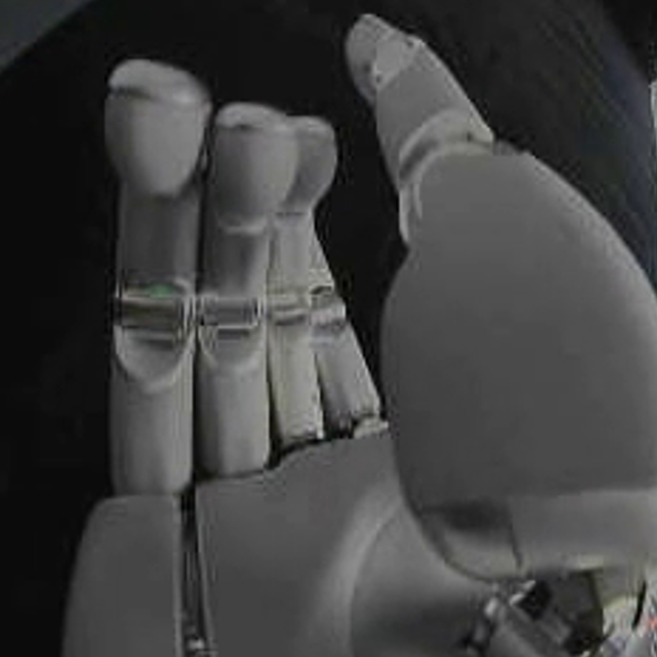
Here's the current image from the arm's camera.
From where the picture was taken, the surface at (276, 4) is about 27.6 inches away.
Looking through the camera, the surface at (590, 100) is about 48.3 inches away.
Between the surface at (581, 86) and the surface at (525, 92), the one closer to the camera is the surface at (525, 92).
